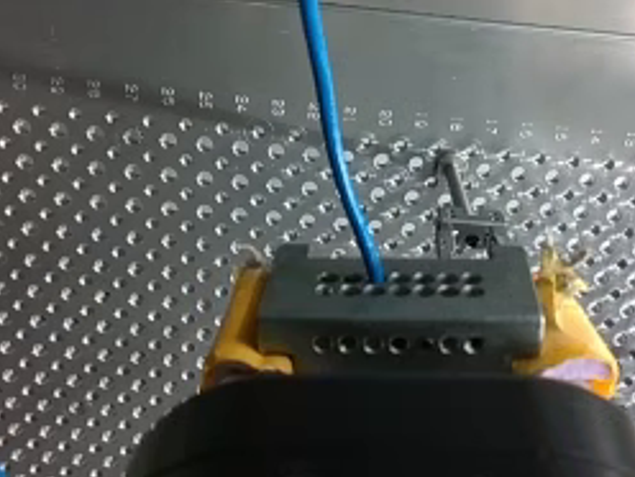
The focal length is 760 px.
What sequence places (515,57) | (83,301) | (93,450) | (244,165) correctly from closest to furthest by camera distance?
(515,57) → (244,165) → (83,301) → (93,450)

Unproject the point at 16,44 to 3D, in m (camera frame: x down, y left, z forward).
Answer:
(-0.103, 0.160, 0.433)

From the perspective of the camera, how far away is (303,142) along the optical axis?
438 millimetres

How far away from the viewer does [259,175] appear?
44.7 centimetres

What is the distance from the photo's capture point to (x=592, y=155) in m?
0.43

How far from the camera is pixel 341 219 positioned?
45.4cm

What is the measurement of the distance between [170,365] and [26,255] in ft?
0.35

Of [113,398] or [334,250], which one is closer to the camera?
[334,250]

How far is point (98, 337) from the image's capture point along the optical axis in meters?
0.49

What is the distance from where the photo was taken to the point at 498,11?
15.89 inches

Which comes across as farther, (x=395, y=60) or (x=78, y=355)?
(x=78, y=355)

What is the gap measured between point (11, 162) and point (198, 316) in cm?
13.7

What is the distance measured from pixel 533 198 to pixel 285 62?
0.529 ft

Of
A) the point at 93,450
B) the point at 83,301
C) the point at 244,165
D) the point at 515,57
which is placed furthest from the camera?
the point at 93,450

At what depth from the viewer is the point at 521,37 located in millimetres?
407

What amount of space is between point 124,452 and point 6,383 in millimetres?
86

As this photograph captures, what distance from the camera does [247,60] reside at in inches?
16.73

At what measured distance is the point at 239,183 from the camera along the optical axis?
0.45 meters

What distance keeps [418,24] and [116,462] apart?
0.34m

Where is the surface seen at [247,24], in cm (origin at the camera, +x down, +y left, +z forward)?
(-11.4, 3.7, 41.8)

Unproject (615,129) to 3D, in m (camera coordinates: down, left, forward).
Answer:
(-0.062, -0.168, 0.420)

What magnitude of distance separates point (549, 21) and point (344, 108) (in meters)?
0.12
